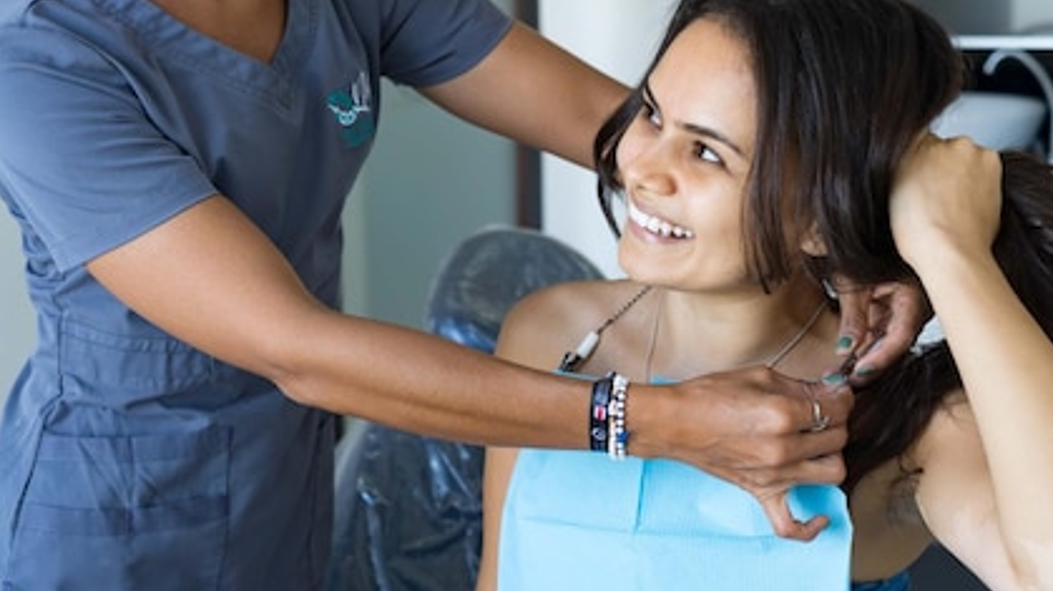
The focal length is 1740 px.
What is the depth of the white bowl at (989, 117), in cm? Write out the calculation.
Opposite edges: (937, 117), (1041, 129)
Physical size ≈ 22.4 cm
Size in the image = √((1041 − 937)² + (129 − 117)²) = 105 px
Distance from the camera = focal length × physical size ÷ size in the image = 1740 × 22.4 ÷ 105 = 371.2 cm
